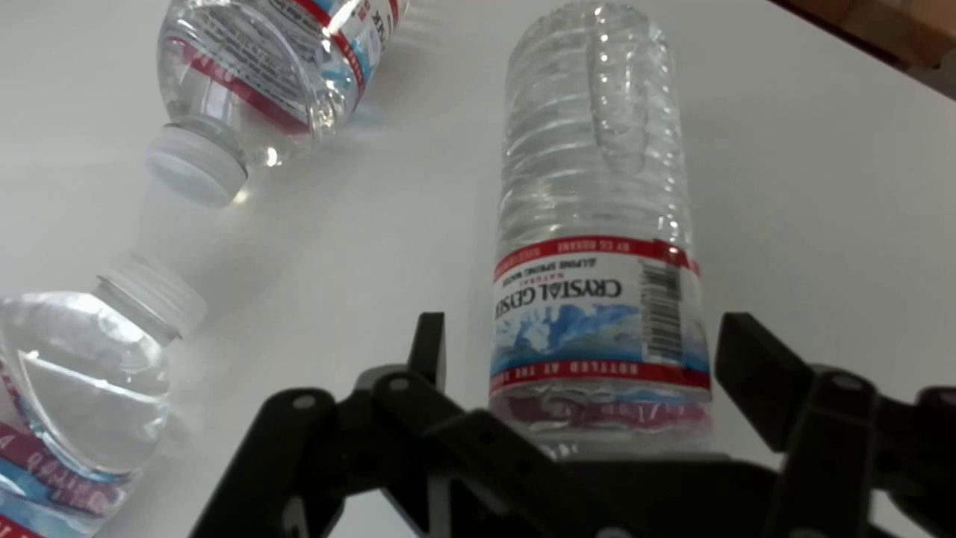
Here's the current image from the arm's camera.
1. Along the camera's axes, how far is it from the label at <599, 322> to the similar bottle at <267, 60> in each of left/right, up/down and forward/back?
10.1 cm left; 8.2 cm up; 3.2 cm forward
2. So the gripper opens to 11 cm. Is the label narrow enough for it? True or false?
true
